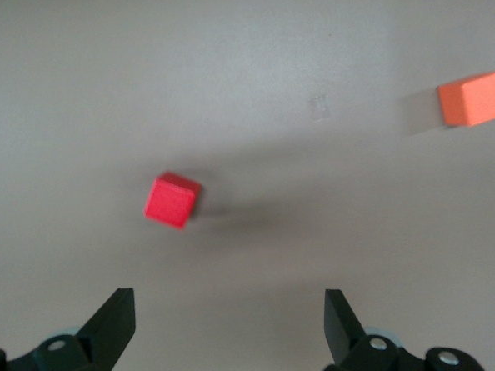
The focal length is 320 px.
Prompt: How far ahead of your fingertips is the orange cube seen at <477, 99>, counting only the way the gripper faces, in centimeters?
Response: 20.1

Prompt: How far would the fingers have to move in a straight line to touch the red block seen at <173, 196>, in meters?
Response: 0.230

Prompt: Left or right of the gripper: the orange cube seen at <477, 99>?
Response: right

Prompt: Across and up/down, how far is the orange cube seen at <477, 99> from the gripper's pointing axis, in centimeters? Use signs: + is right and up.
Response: [26.0, 12.8]

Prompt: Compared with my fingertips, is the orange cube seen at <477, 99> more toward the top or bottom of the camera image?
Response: top

